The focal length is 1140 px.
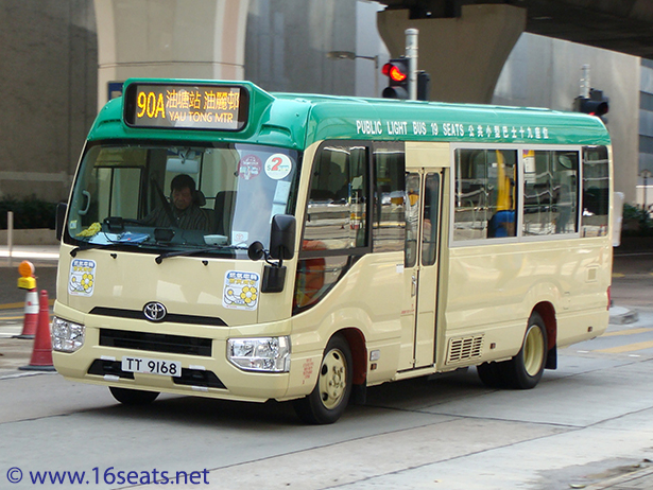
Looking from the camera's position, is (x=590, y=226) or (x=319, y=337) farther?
(x=590, y=226)

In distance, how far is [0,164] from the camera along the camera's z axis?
122ft

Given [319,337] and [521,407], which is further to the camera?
[521,407]

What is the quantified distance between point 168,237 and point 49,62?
3172cm

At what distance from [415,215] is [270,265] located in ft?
6.59

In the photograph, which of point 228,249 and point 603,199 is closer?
point 228,249

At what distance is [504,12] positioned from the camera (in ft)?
100

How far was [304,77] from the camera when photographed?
1812 inches

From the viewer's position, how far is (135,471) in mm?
6883

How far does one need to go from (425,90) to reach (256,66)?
27.4 meters

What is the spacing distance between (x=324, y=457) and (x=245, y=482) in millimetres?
954

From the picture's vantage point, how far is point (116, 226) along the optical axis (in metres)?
8.70

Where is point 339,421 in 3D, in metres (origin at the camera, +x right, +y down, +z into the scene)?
(0.10, 1.41, 9.07)

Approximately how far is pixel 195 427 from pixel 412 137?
3078 mm

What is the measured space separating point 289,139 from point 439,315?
97.3 inches

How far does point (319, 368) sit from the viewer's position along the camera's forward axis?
8500 mm

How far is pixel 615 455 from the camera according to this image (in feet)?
26.3

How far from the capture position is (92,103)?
132 ft

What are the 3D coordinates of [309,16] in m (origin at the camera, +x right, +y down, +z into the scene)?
(-0.68, -9.18, 45.69)

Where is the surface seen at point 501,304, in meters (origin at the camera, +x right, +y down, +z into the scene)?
(1.66, 0.57, 10.77)

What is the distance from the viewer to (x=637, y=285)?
27.9 m

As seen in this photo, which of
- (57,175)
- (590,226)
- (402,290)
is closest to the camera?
(402,290)

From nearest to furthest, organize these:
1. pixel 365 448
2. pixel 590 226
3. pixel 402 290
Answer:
pixel 365 448, pixel 402 290, pixel 590 226
